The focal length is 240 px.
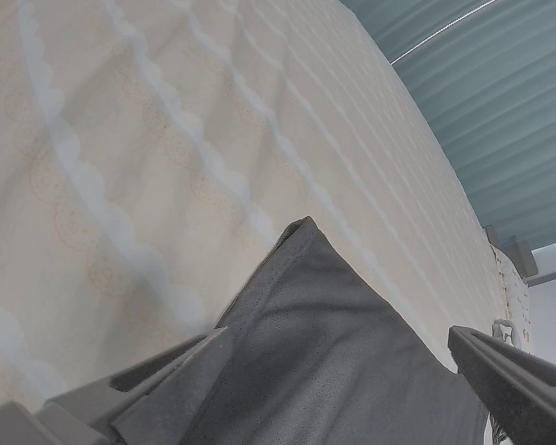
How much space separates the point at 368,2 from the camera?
926 millimetres

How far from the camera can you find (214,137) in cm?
17.2

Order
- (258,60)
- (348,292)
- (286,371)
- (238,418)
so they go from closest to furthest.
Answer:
1. (238,418)
2. (286,371)
3. (348,292)
4. (258,60)

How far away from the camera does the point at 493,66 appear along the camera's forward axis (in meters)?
0.751

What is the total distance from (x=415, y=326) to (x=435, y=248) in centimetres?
19.9

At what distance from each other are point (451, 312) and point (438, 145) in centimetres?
82.5

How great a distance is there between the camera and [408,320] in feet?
0.800

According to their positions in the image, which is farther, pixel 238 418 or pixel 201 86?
pixel 201 86

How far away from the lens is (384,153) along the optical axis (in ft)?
1.205

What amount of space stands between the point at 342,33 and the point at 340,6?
1.289 ft

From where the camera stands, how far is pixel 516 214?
1092 mm

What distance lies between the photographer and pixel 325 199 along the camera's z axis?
0.227 metres

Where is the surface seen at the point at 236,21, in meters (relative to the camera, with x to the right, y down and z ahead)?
(-0.064, -0.239, 0.236)

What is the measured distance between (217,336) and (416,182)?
1.574ft

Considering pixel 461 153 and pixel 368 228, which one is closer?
pixel 368 228

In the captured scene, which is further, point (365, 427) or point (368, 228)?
point (368, 228)

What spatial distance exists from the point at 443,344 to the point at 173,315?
36.9 centimetres

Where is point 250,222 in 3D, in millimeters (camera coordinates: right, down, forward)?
(-19, 0, 168)

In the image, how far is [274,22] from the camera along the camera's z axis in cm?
29.6

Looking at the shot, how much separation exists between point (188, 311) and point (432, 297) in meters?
0.343

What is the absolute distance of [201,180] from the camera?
15.6 cm

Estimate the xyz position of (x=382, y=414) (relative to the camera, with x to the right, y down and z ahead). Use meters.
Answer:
(0.080, 0.171, 0.158)

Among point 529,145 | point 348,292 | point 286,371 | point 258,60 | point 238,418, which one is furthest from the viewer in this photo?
point 529,145
